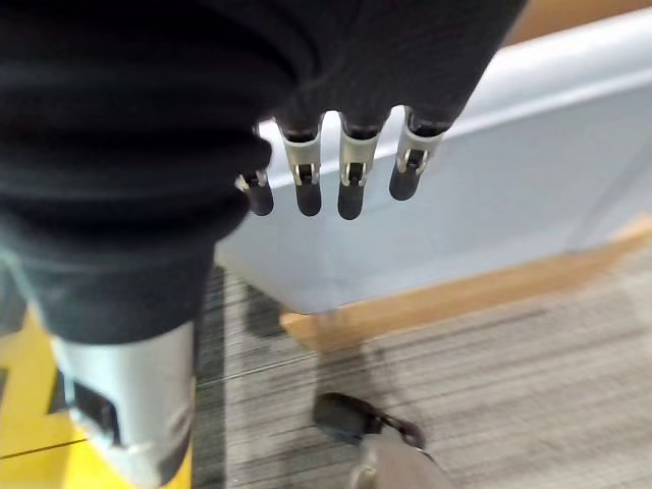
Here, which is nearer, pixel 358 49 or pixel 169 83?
pixel 169 83

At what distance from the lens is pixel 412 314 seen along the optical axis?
554 mm

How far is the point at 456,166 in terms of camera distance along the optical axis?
0.739 ft

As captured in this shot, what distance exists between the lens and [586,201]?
1.008ft

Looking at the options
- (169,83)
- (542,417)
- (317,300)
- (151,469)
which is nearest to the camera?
(169,83)

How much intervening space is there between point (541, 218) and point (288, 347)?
0.469 m

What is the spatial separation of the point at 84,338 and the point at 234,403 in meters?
0.617

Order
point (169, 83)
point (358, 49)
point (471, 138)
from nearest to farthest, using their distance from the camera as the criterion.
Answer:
point (169, 83), point (358, 49), point (471, 138)

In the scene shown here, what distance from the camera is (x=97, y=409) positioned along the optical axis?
2.96 inches

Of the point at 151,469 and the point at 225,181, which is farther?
the point at 151,469

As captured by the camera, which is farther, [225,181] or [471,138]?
[471,138]

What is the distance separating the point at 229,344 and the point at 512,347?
1.753ft

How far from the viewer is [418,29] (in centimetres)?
6.9

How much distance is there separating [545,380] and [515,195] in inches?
16.74

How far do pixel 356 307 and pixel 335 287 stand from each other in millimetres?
98

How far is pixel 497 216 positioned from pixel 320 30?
0.297m

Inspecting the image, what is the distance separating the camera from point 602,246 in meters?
0.425

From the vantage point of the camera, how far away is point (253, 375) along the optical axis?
630mm

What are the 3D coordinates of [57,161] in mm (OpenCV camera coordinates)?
(-37, -15, 47)

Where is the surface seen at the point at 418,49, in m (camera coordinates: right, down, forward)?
(0.025, -0.049, 0.075)

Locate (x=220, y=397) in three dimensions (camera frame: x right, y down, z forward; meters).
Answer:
(-0.176, 0.266, 0.626)

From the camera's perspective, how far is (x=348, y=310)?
0.470 metres

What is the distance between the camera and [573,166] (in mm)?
254
